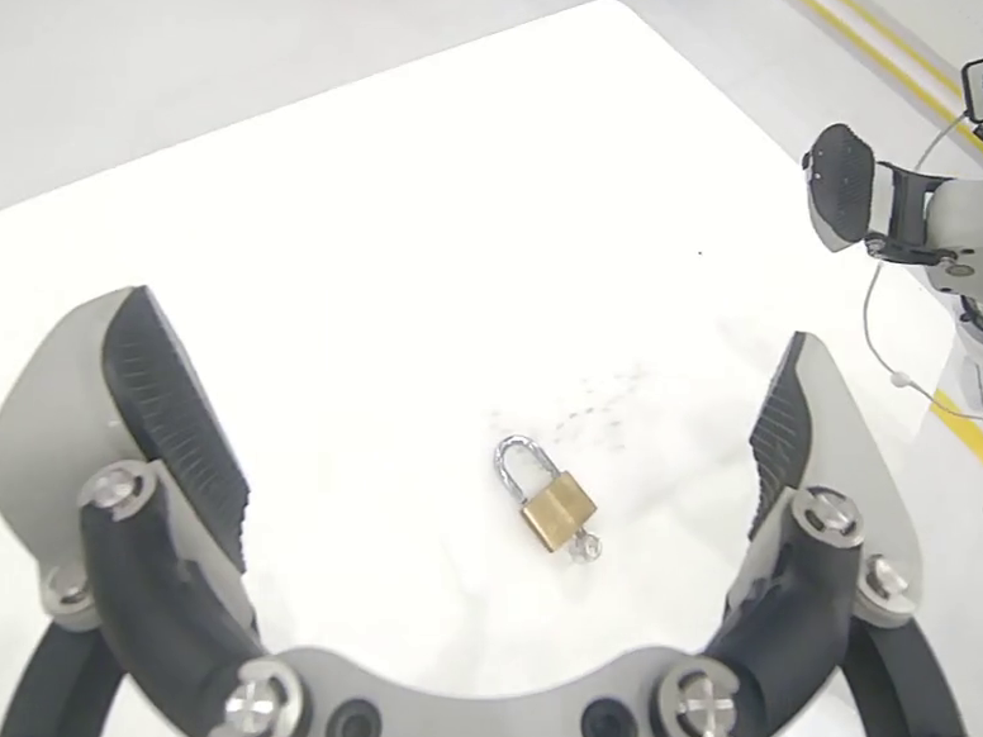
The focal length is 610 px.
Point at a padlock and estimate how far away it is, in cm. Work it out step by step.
Location: (563, 507)
Endpoints: (501, 440), (595, 556)
Size in the image = √((595 - 501)² + (556 - 440)²) = 149 px
True size ≈ 9.8 cm
Distance = focal length × true size / size in the image = 610 × 9.8 / 149 = 40.1 cm
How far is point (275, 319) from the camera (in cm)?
40.4
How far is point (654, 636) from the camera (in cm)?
39.1
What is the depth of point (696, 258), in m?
0.58
